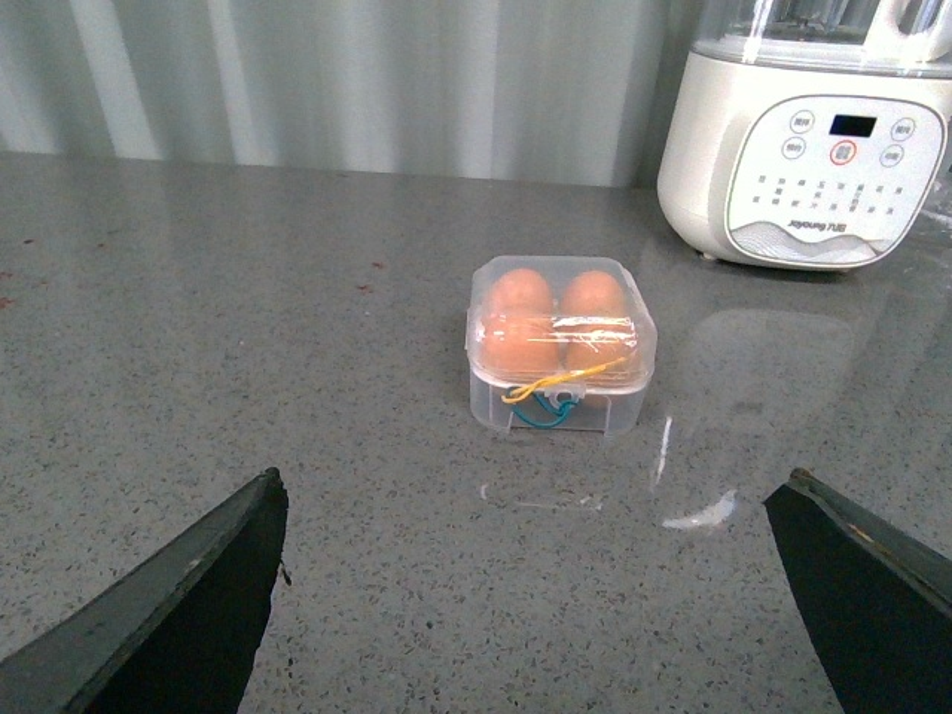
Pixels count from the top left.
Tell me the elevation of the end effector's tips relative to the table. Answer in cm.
The drop is 13.6 cm.
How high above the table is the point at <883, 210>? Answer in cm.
Its height is 7.3 cm.
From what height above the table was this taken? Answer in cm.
The camera is at 20.9 cm.
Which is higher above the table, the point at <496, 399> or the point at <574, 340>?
It's the point at <574, 340>.
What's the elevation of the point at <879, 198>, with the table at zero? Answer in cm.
It's 8.2 cm up.
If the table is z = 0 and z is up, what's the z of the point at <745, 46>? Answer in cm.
It's 17.8 cm up.
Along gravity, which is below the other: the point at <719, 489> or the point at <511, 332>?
The point at <719, 489> is lower.
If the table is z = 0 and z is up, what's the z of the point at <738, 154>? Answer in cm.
Its height is 10.6 cm.
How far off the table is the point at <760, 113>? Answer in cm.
Its height is 13.6 cm.
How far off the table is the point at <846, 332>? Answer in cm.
Its height is 0.0 cm.
